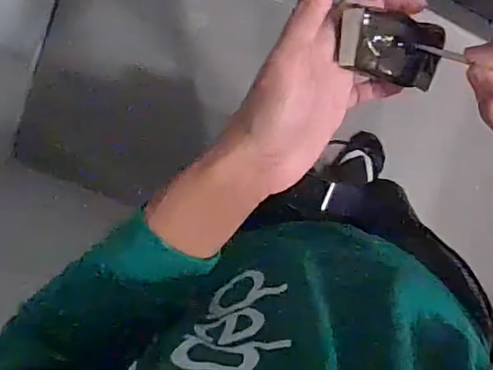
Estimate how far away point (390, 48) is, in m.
0.34
